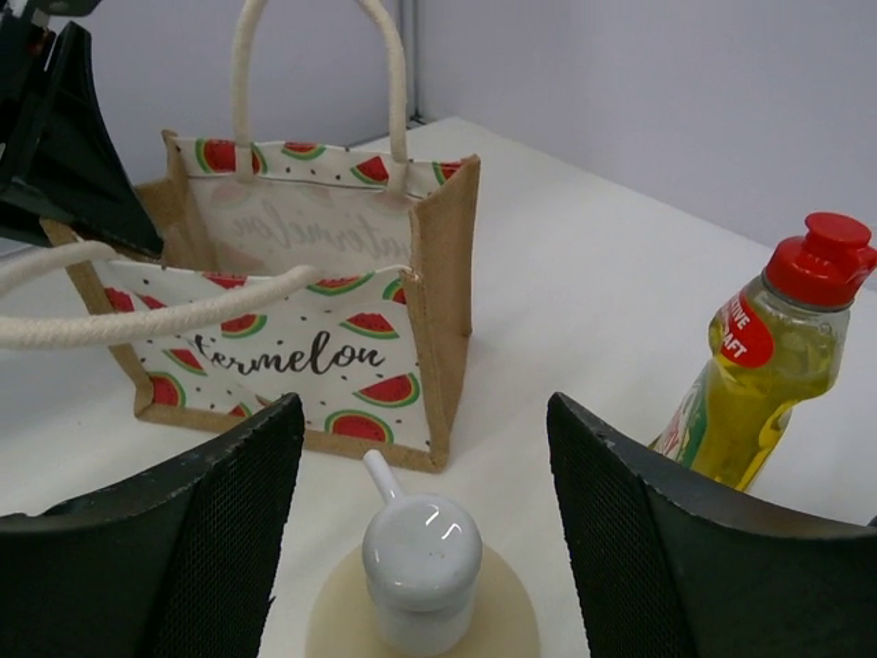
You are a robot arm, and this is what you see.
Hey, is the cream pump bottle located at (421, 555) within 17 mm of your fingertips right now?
no
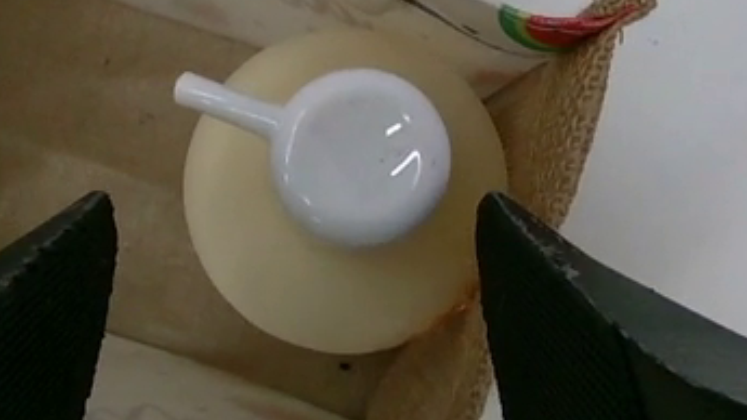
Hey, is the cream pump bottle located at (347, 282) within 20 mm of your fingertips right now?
no
